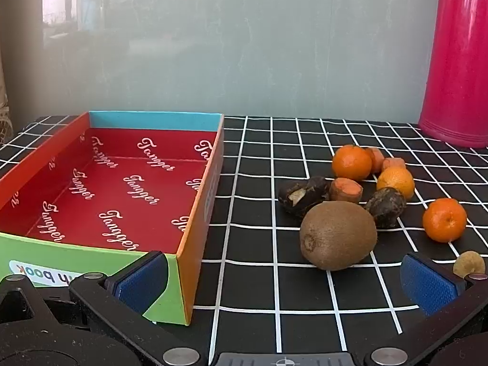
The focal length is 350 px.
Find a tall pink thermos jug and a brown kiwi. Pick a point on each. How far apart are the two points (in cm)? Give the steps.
Tall pink thermos jug: at (471, 54), depth ≈ 46.8 cm
Brown kiwi: at (337, 234), depth ≈ 23.9 cm
Gap in the image plane ≈ 33.2 cm
Depth gap = 46.8 - 23.9 = 22.9 cm
Distance = √(gap in the image plane² + depth gap²) = √(33.2² + 22.9²) = 40.3 cm
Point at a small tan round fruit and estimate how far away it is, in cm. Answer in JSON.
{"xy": [469, 261], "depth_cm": 23.6}
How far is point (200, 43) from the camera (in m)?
0.551
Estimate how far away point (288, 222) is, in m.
0.312
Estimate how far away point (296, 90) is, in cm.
59.4
